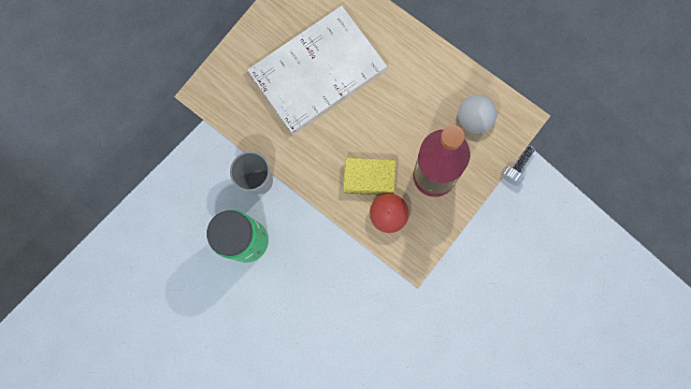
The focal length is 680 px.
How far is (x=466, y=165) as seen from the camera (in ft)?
3.321

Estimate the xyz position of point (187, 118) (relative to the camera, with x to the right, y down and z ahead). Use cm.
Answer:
(-45.6, -22.0, 197.1)

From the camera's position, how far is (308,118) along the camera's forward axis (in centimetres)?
120.5

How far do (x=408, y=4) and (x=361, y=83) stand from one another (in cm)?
87.4

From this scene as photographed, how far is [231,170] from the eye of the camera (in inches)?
44.27

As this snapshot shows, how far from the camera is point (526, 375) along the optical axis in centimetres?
115.0

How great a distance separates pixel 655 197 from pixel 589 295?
2.787 ft

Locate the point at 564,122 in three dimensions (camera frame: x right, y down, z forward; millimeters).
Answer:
(616, -204, 1918)

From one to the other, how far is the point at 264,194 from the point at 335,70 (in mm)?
254

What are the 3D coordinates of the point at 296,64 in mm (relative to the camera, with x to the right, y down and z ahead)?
(-87, -234, 1221)

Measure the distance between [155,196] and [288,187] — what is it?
0.785 feet

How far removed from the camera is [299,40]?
1.228 metres

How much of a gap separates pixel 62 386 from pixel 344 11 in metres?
0.822

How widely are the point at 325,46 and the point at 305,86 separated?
0.083m

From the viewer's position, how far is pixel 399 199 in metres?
1.151

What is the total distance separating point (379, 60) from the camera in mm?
1215

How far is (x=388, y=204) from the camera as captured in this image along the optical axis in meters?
1.140

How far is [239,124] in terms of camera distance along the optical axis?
48.67 inches
